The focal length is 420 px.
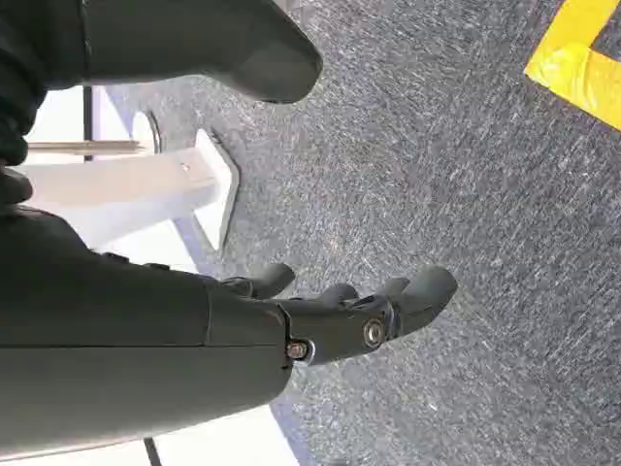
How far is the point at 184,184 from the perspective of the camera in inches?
49.20

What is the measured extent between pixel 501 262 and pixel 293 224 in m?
0.555

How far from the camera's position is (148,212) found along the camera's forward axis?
1212 millimetres

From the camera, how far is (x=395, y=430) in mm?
892

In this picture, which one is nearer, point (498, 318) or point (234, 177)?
point (498, 318)

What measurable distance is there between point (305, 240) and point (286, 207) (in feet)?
0.341

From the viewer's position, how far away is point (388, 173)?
0.778 meters

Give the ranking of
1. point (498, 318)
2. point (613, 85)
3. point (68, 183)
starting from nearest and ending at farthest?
point (613, 85)
point (498, 318)
point (68, 183)

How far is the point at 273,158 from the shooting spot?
1.083 m

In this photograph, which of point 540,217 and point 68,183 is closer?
point 540,217

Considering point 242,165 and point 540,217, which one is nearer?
point 540,217

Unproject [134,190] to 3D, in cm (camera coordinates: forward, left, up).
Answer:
(117.3, 48.1, 11.5)

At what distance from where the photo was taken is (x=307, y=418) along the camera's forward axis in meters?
1.194

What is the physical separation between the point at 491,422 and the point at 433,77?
1.911 feet

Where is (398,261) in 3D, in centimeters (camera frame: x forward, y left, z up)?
(80.2, -17.0, -5.5)

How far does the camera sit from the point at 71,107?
258.1cm

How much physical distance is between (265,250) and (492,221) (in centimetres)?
70.9

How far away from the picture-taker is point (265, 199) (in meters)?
1.151

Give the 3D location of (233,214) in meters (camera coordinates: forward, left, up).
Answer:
(1.321, 0.238, 0.059)

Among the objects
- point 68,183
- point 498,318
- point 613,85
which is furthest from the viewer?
point 68,183

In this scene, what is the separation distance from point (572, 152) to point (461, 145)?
165mm

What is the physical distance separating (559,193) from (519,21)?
0.773 feet

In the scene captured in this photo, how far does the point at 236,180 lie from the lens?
1.250 m
